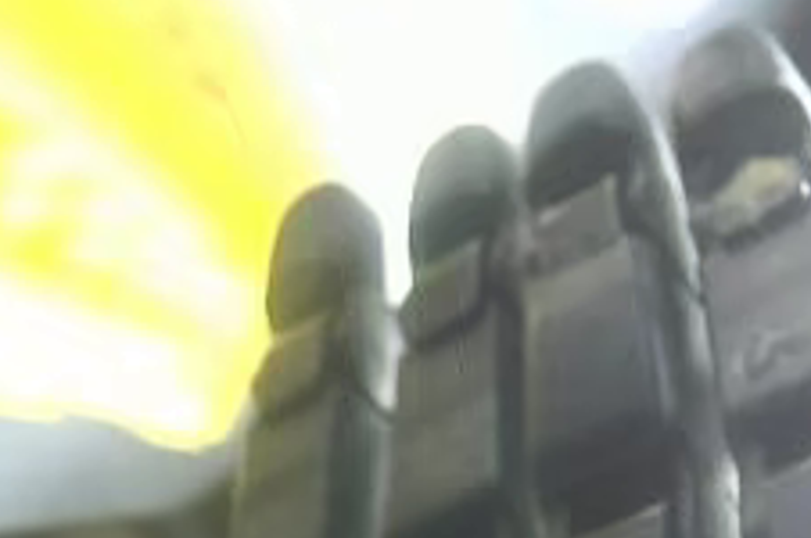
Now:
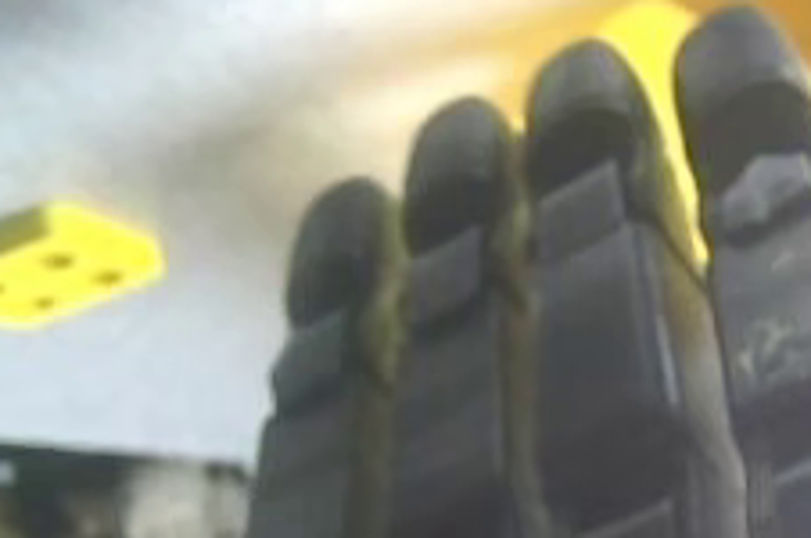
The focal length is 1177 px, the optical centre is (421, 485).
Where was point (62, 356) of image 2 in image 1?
out of view
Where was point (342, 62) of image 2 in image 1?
out of view
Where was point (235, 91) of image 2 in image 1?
out of view
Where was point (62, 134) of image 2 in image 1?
out of view
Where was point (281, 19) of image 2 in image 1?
out of view
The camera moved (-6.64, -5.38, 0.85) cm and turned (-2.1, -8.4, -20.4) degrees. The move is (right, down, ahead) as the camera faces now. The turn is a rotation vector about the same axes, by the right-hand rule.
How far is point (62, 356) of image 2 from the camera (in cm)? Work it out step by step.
Same point in image 1: out of view, so can't triangulate
Depth by eye: about 34.0 cm
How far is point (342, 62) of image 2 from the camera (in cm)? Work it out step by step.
Same point in image 1: out of view, so can't triangulate
Depth by eye: about 22.5 cm
